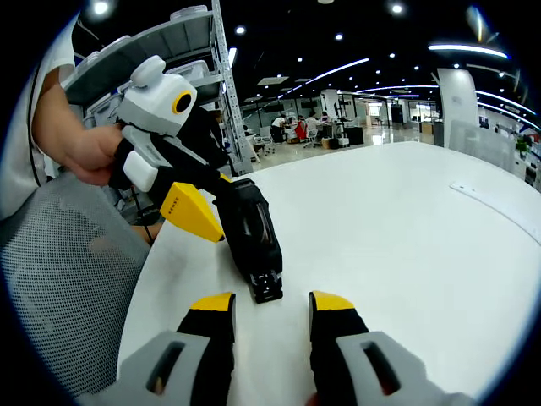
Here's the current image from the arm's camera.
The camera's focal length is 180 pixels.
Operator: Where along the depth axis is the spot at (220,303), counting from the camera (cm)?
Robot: That's 8.9 centimeters.
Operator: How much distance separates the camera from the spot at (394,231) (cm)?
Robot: The depth is 18.2 centimeters.
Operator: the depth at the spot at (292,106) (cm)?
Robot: 538.8 centimeters.
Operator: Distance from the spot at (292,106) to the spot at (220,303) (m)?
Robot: It comes to 6.426 meters.
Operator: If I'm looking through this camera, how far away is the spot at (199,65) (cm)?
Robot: Around 83.7 centimeters.
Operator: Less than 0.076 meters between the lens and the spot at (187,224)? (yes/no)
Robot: no
